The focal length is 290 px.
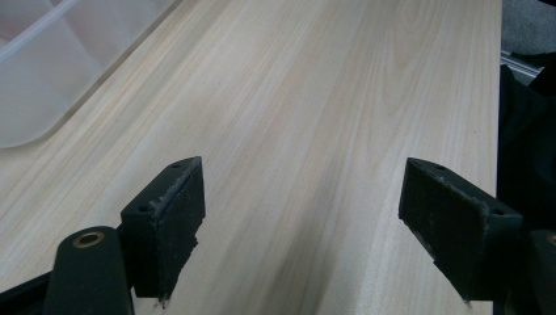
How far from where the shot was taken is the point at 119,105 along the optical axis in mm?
158

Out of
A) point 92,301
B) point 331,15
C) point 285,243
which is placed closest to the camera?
point 92,301

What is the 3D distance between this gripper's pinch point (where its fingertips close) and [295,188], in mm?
35

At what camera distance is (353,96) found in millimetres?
178

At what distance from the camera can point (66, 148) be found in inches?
5.64

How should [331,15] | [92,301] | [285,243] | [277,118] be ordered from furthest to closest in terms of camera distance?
[331,15]
[277,118]
[285,243]
[92,301]

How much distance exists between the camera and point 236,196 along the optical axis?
0.14m

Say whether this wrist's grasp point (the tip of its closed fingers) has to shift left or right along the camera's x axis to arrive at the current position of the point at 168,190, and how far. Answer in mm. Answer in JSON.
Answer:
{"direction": "left", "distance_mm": 37}

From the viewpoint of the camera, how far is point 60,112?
140 mm

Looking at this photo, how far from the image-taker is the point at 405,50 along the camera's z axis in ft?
0.66

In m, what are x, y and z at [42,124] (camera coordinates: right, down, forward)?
(-0.111, -0.016, 0.133)

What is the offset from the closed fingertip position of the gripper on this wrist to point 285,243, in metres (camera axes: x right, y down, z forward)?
(-0.006, 0.033, 0.021)

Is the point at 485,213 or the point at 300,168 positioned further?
the point at 300,168

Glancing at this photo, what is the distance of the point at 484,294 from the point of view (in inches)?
2.69

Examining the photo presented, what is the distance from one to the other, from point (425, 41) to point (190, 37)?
16.7 centimetres

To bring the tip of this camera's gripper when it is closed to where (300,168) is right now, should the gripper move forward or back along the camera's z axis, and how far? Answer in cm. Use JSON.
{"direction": "forward", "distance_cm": 3.9}

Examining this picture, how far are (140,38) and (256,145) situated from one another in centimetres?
10.5

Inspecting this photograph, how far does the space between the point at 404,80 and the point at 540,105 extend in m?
0.19

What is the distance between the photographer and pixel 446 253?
77 mm

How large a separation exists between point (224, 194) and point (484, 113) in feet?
0.56

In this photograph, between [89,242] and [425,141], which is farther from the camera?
[425,141]

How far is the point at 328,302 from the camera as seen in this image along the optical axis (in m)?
0.12

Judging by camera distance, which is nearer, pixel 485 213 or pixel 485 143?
pixel 485 213

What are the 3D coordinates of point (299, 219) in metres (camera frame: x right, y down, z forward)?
(0.011, 0.030, 0.140)

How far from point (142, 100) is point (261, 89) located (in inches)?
2.70

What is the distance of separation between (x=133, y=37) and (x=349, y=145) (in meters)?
0.14

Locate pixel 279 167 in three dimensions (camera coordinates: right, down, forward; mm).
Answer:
(1, 5, 151)
